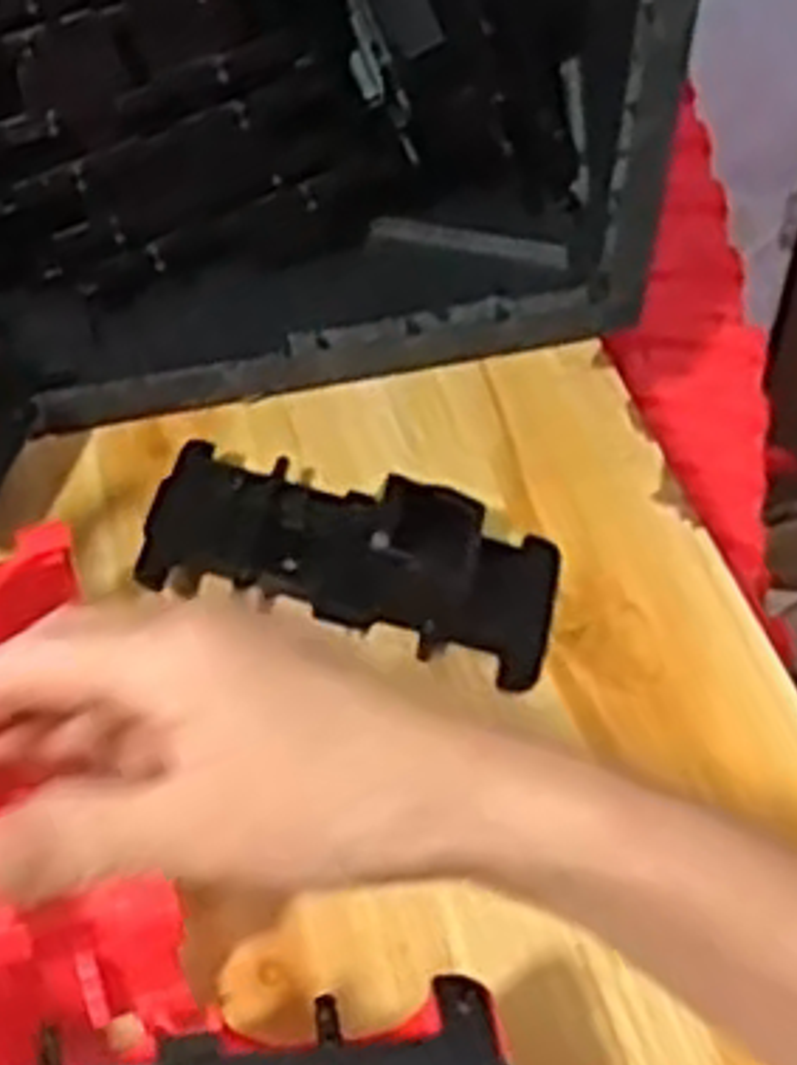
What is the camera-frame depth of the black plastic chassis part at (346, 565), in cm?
56.9
